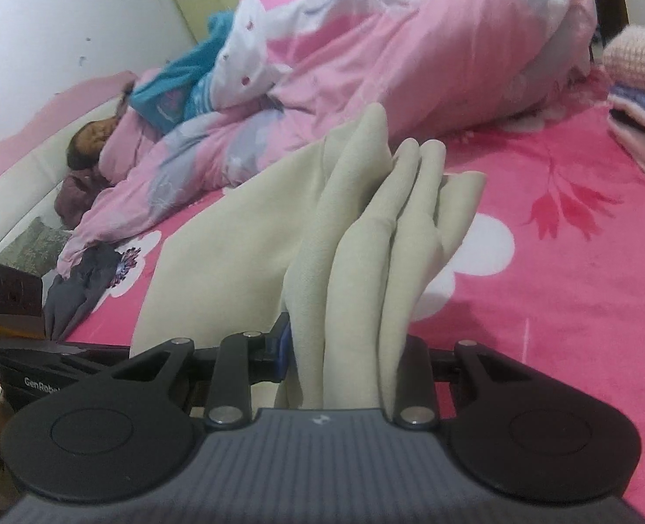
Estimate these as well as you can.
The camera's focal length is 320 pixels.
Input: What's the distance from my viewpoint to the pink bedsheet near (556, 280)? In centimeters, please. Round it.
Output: 24 centimeters
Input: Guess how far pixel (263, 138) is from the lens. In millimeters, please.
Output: 594 millimeters
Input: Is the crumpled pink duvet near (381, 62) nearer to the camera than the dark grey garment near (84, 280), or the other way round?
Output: the crumpled pink duvet
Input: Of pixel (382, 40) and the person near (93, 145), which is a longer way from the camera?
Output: the person near (93, 145)
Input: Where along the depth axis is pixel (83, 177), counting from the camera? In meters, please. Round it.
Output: 0.88 meters
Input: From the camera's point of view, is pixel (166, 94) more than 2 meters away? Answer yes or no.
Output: no
